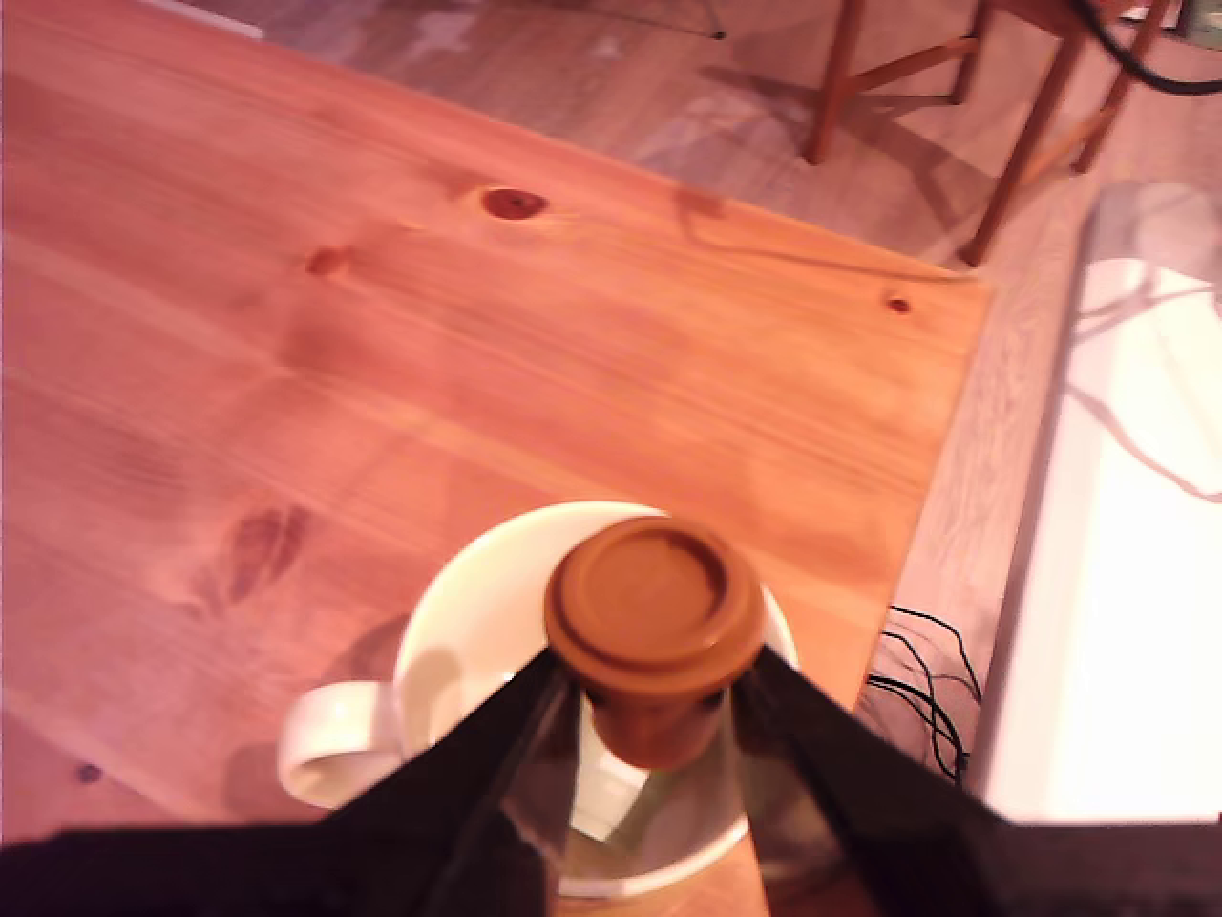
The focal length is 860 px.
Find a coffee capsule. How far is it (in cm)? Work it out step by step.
Pixel: (652, 642)
Endpoints: (581, 682), (758, 584)
Apparent span = √((758 - 581)² + (682 - 584)²) = 202 px
True span ≈ 2.6 cm
Depth = focal length · true span / apparent span = 860 · 2.6 / 202 = 11.1 cm
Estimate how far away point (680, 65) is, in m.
1.757
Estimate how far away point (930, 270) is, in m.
0.370
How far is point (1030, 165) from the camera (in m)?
1.328
